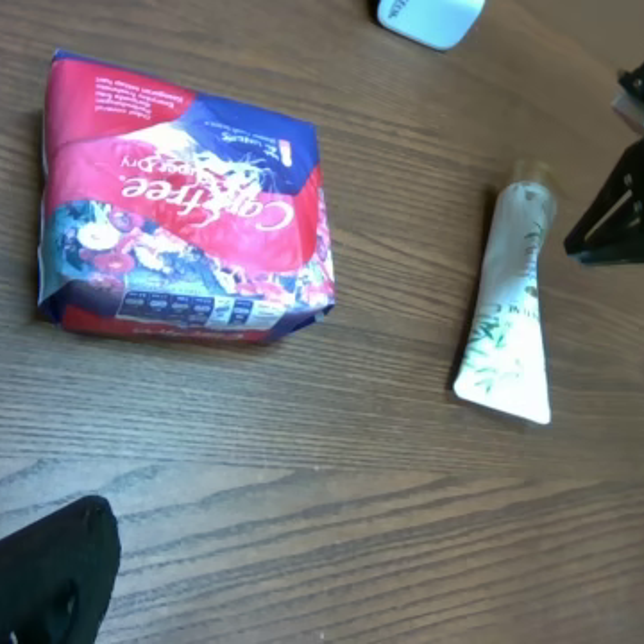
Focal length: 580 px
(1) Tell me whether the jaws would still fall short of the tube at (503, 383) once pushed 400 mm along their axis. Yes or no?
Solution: No.
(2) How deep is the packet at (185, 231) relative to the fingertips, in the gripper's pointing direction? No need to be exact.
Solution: That'd be 178 mm.
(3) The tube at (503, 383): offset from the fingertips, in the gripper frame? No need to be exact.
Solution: Shift 63 mm right, 141 mm down and 270 mm forward.
